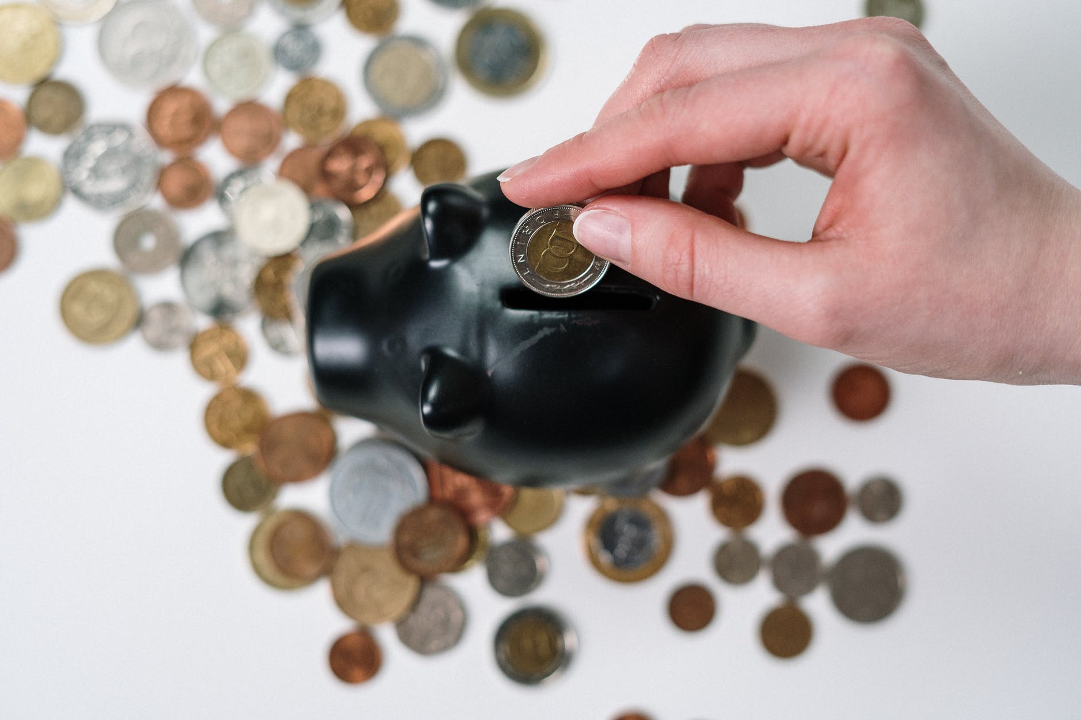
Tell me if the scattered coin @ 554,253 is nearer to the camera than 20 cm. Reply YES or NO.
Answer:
NO
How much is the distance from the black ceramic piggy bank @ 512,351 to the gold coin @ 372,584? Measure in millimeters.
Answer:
117 mm
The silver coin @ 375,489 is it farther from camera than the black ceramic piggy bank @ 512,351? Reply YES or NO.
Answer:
YES
